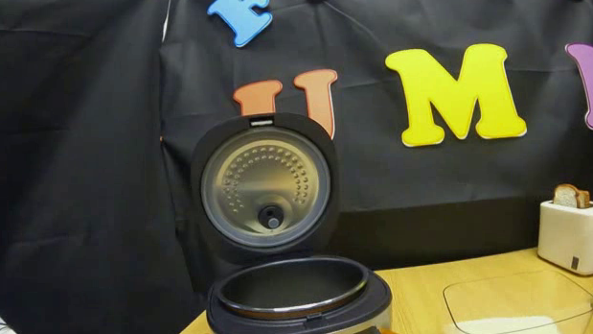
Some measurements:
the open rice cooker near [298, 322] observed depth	0.25 m
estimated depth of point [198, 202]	0.42 m
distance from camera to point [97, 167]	0.77 m
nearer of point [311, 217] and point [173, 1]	point [311, 217]
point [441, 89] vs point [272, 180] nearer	point [272, 180]
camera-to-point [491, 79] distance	0.61 m
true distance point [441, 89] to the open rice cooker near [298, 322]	0.67 m
